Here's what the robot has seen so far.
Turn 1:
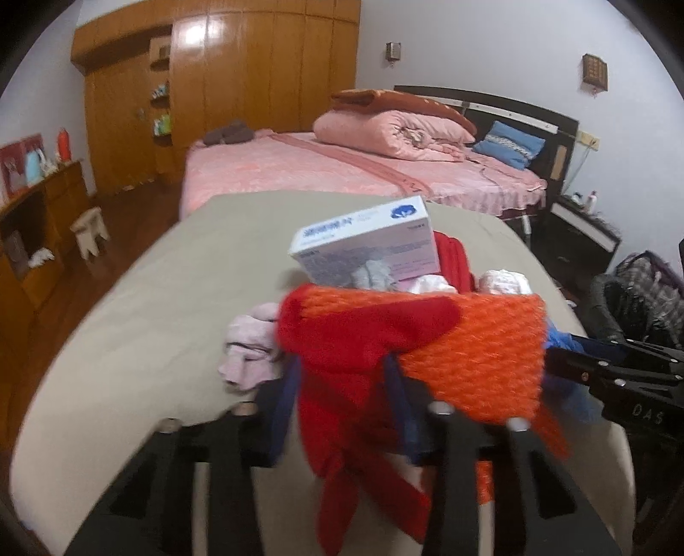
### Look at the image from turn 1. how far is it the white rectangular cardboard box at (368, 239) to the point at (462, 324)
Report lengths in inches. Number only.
4

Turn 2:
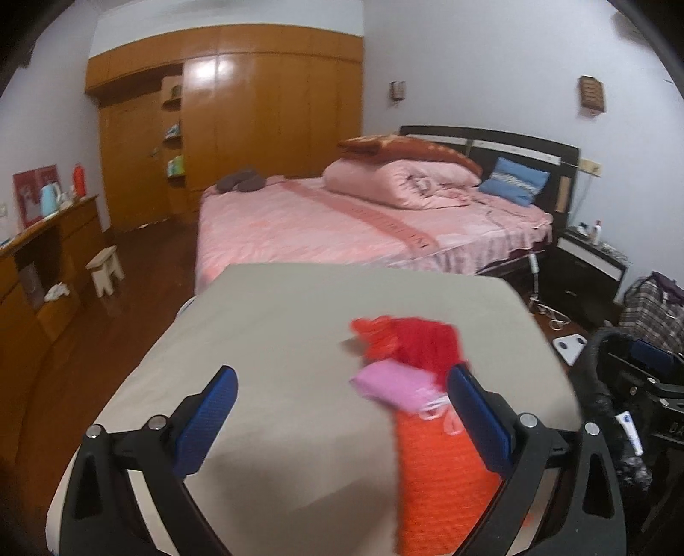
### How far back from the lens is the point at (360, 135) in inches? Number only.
122

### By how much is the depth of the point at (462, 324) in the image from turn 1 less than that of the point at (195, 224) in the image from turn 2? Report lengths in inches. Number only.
98

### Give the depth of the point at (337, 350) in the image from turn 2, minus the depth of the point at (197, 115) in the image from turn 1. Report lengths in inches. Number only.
-69

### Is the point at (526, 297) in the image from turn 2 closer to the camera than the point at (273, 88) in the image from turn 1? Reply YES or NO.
YES

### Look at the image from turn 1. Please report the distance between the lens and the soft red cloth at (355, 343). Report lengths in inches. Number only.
5

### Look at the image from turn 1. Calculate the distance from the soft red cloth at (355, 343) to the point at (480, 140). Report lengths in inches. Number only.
84

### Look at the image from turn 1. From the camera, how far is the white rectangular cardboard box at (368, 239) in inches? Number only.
7

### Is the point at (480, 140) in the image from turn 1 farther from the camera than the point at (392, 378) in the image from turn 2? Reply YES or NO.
YES

